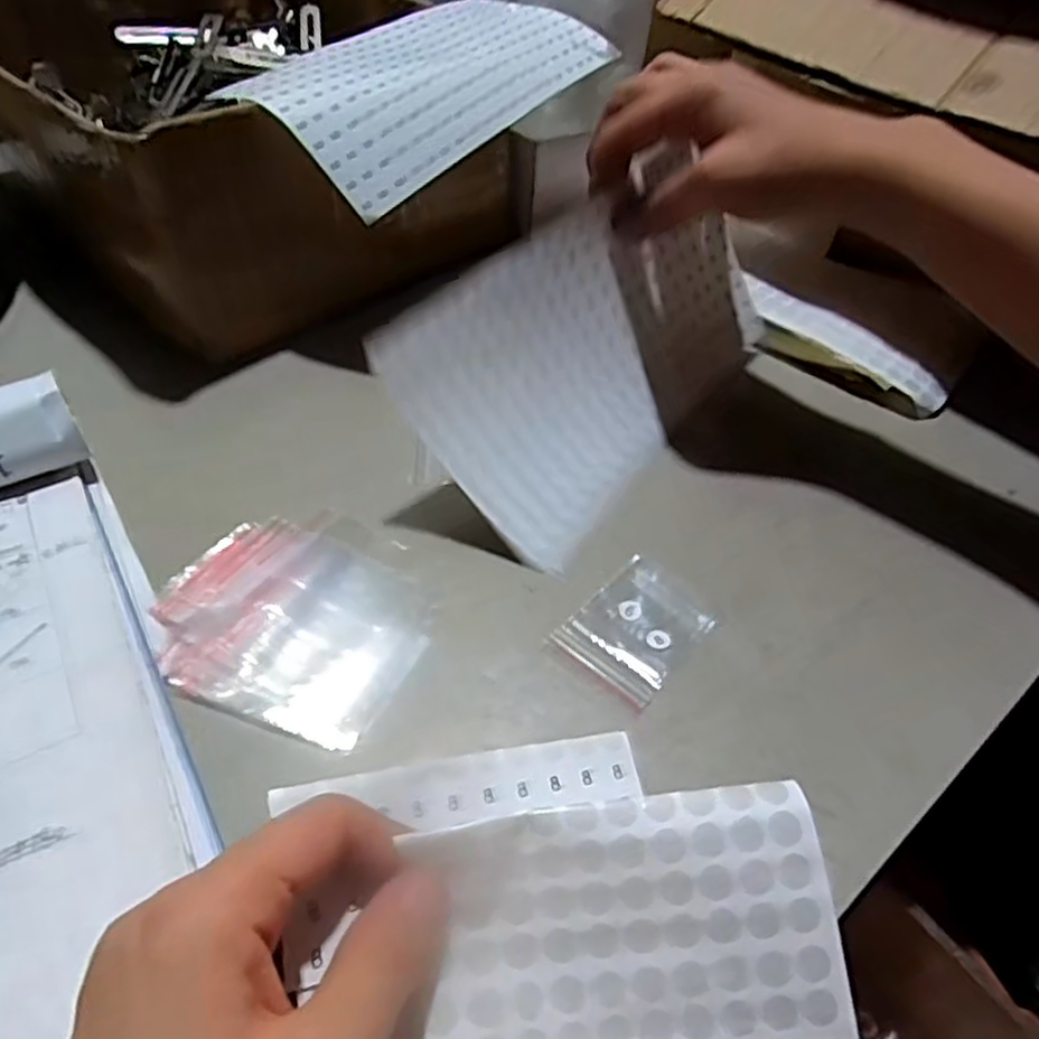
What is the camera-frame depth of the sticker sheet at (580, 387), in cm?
39.3
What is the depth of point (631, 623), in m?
0.330
